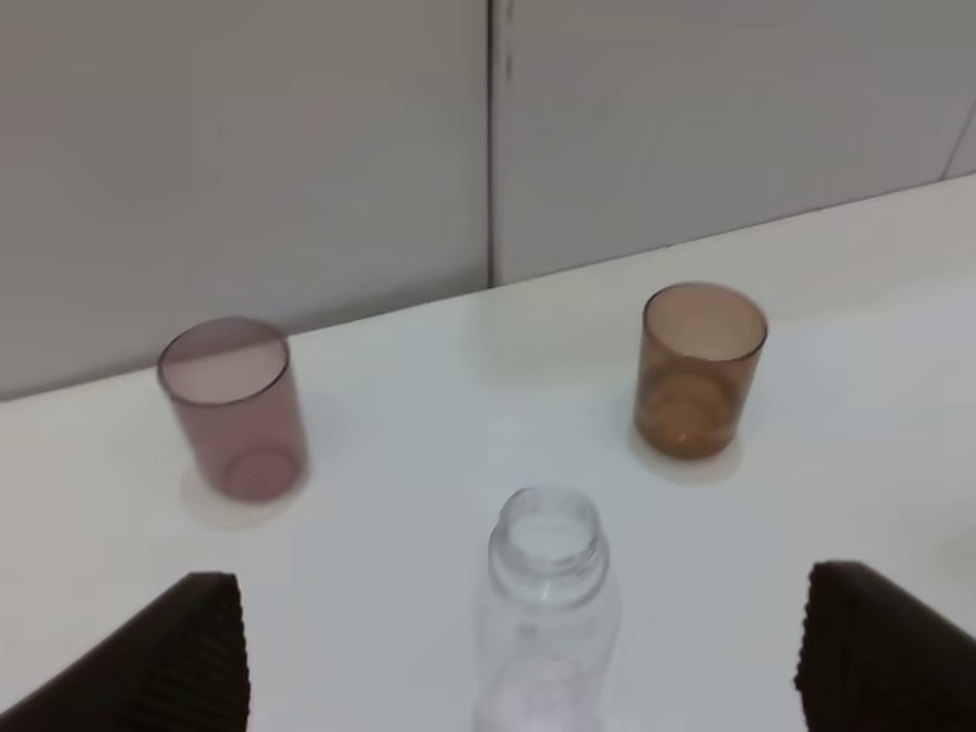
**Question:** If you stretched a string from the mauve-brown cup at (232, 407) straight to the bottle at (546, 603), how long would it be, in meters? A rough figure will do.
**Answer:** 0.19 meters.

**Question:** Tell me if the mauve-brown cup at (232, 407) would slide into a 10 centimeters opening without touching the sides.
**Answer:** Yes.

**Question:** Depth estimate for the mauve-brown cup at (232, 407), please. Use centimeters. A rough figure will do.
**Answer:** 47 centimeters.

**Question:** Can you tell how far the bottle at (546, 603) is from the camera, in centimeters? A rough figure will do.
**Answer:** 47 centimeters.

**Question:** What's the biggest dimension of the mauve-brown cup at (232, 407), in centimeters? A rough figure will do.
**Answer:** 10 centimeters.

